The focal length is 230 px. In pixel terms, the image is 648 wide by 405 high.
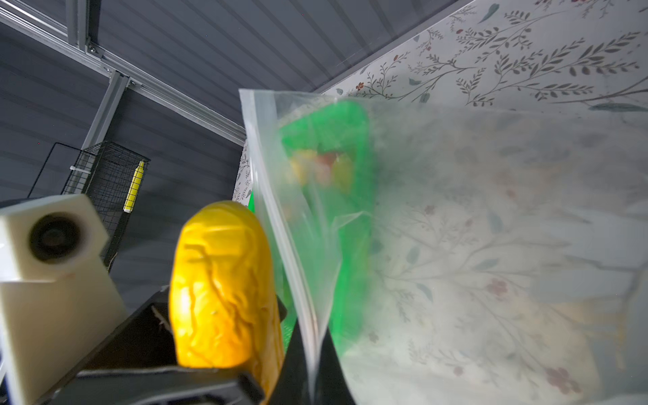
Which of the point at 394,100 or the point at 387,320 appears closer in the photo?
the point at 387,320

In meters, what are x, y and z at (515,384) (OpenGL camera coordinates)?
(0.189, -0.163, -0.210)

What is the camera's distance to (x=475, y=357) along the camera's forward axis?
0.771 feet

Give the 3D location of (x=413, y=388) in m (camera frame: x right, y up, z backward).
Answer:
(0.119, -0.209, -0.265)

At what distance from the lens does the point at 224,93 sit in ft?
2.270

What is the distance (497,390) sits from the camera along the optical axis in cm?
21.7

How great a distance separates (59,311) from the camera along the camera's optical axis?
10.8 cm

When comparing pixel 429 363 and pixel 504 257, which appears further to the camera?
pixel 429 363

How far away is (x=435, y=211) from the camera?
302 mm

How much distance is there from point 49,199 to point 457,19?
506 mm

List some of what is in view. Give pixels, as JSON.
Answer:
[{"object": "zipper", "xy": [275, 213]}]

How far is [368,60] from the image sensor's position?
0.484 m

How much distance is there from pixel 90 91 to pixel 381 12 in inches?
28.80

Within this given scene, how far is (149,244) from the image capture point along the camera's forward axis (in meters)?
0.644

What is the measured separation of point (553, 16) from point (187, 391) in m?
0.461

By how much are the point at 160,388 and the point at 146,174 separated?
72.6 centimetres

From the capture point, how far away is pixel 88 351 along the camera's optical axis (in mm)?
121

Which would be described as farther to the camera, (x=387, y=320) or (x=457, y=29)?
(x=457, y=29)
